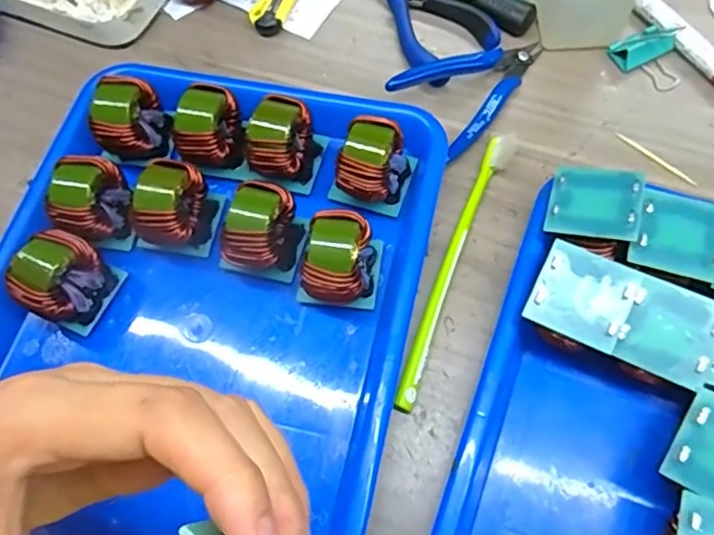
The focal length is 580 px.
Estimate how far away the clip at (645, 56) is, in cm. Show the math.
Edge pixels: (606, 51), (675, 51)
Actual size across the view ≈ 4.7 cm
Size in pixels = 675 − 606 = 69 px
Distance from the camera = focal length × actual size ÷ size in pixels = 580 × 4.7 ÷ 69 = 39.5 cm
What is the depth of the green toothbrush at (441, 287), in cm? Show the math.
Edge pixels: (506, 135), (397, 410)
Actual size across the view ≈ 17.9 cm
Size in pixels = √((506 − 397)² + (410 − 135)²) = 296 px
Distance from the camera = focal length × actual size ÷ size in pixels = 580 × 17.9 ÷ 296 = 35.1 cm
